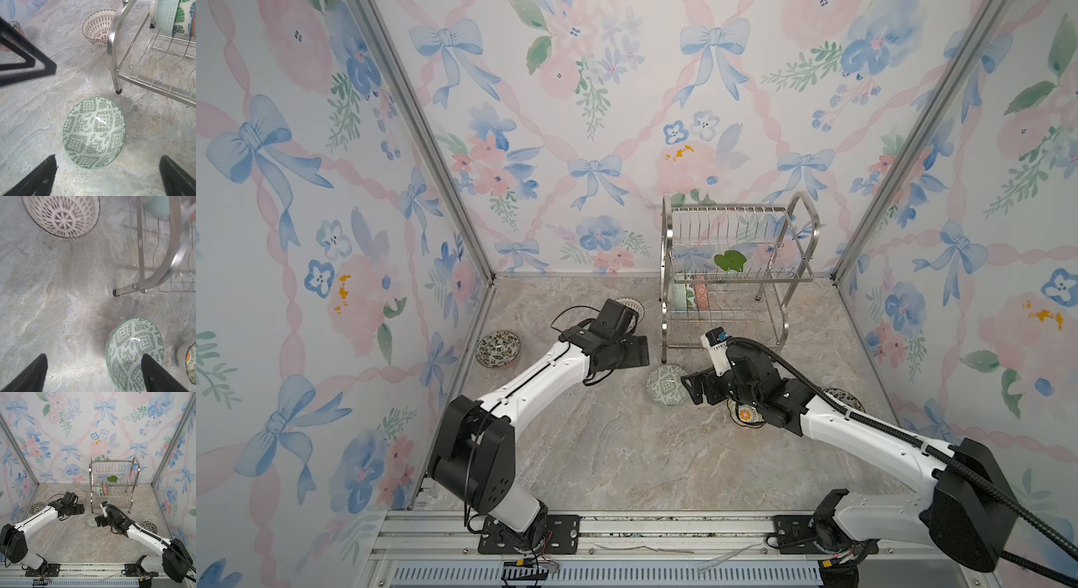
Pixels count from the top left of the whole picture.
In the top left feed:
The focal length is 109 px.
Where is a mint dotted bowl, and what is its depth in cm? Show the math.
Pixel: (166, 17)
Endpoints: (155, 13), (175, 17)
Size in pixels = √((175 - 155)² + (17 - 13)²) = 20 px
Physical size ≈ 4.0 cm
Depth = focal length × physical size / size in pixels = 109 × 4.0 / 20 = 21.8 cm
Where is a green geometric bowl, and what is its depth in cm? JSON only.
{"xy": [94, 132], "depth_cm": 24.9}
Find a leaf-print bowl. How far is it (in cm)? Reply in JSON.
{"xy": [182, 20], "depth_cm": 19.4}
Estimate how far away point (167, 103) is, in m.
0.245
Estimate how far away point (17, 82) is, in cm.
11.7
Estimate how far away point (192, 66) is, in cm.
26.6
